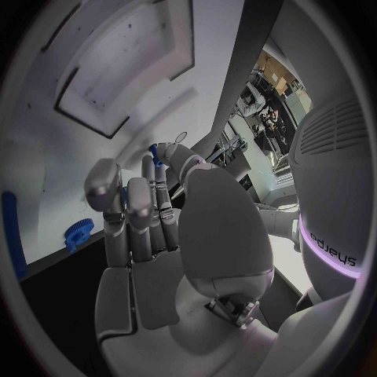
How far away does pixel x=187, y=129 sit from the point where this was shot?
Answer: 156 mm
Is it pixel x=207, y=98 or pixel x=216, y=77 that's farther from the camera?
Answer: pixel x=207, y=98
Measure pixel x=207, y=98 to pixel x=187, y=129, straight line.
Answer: 49 mm
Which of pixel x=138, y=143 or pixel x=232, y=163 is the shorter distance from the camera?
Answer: pixel x=138, y=143
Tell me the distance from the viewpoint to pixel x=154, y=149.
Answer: 120 mm
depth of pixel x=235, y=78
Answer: 119 mm
